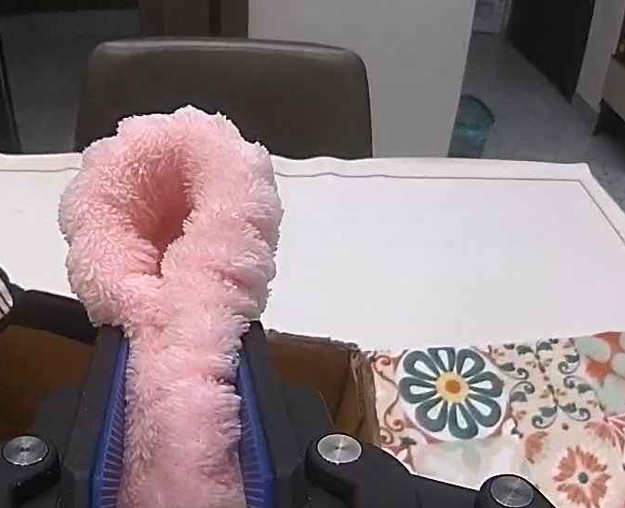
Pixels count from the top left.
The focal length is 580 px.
The distance from the camera to the point at x=255, y=137 comes out to 2.3 ft.
Measured from the camera, the point at x=579, y=35 is 8.6 ft away.
The scene depth at the point at x=512, y=117 is 8.4 ft.
The nearer to the camera, of the point at x=399, y=44 and the point at x=594, y=138, is the point at x=399, y=44.
A string stretched from the point at x=512, y=117 to the point at x=464, y=353 would measure 7.7 ft.
From the viewpoint of this photo, the point at x=464, y=353 is 1.6 ft away.
Looking through the camera, the point at x=241, y=463 is about 0.3 ft away.
